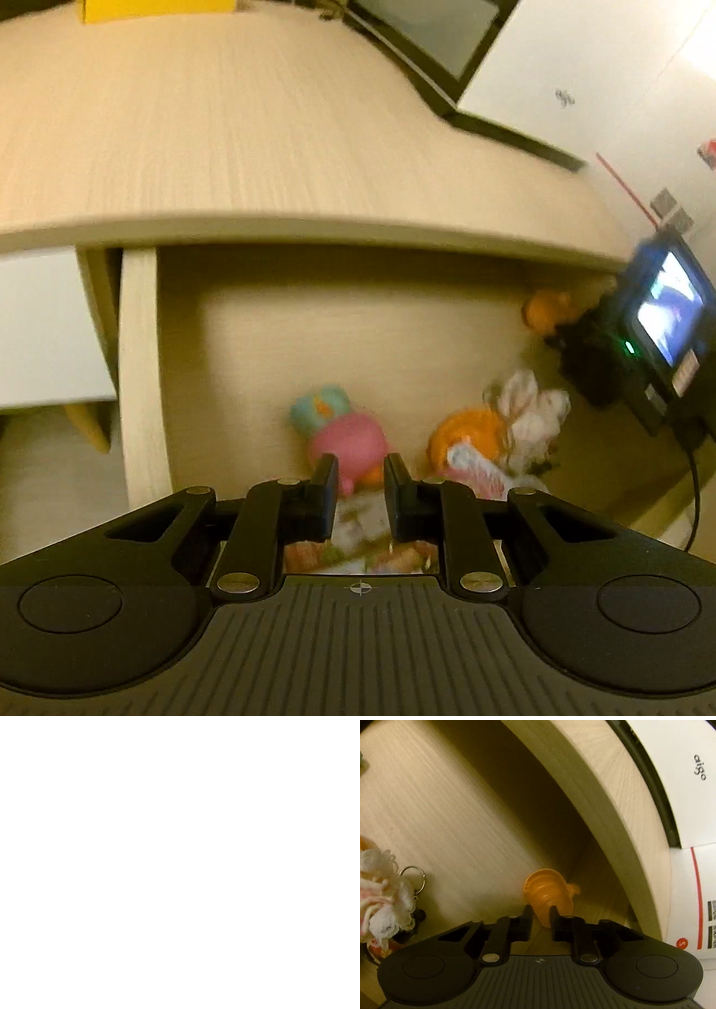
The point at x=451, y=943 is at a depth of 5.9 centimeters.
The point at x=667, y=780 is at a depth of 10.9 centimeters.
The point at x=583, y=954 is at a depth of 5.7 centimeters.
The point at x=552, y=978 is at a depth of 4.7 centimeters.
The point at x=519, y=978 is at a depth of 4.6 centimeters.
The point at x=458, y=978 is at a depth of 4.1 centimeters.
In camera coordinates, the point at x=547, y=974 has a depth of 4.8 centimeters.
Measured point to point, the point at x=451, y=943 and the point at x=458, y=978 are 2.2 centimeters apart.
